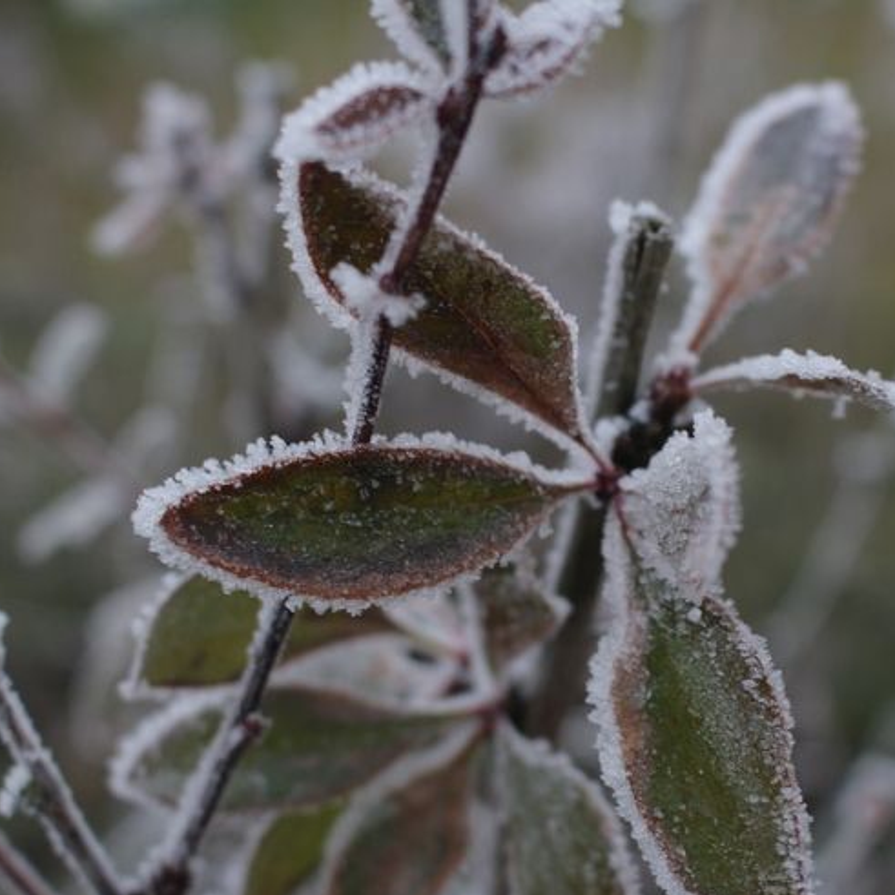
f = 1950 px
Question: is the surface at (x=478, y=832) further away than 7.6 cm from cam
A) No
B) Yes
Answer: B

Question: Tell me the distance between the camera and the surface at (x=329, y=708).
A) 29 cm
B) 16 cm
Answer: B

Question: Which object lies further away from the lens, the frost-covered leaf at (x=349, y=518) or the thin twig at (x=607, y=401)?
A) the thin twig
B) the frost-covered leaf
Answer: A

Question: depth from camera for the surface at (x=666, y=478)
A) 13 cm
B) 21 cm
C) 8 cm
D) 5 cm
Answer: A

